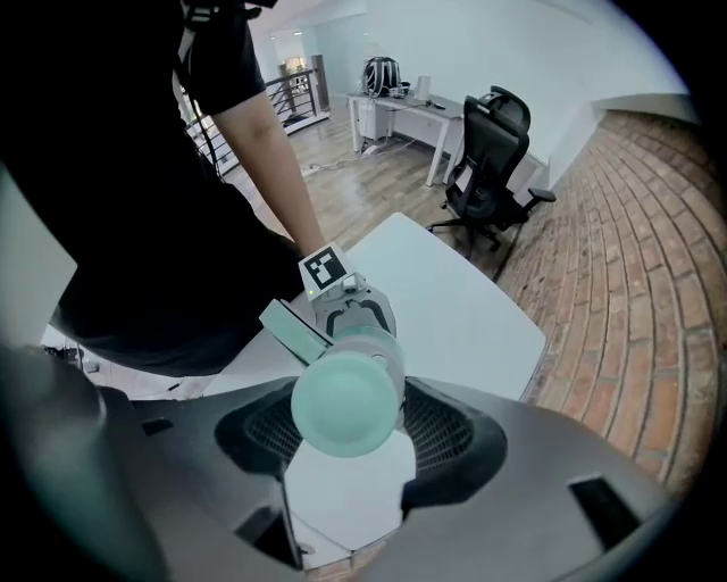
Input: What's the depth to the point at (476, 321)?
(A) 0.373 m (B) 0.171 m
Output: A
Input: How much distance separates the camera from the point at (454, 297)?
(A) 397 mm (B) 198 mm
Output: A
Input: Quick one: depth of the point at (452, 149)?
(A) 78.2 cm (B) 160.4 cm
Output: B
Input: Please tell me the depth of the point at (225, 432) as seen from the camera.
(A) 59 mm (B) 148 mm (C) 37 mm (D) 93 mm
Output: C
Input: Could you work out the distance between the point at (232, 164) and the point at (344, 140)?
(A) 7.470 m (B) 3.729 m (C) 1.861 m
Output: C
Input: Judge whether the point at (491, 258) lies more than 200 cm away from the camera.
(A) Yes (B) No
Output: B
